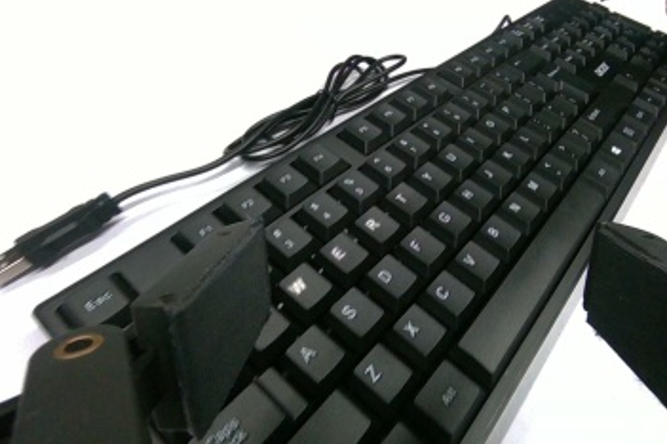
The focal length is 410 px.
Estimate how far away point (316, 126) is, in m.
0.214
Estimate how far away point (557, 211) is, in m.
0.184
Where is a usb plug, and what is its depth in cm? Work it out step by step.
Pixel: (54, 240)
Opposite edges: (43, 226), (60, 256)
Size in pixels = √((60 - 43)² + (256 - 226)²) = 34 px
Real size ≈ 1.3 cm
Distance from the camera = focal length · real size / size in pixels = 410 · 1.3 / 34 = 15.7 cm
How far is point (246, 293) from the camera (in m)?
0.085
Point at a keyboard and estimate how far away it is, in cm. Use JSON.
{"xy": [432, 209], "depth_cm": 17.8}
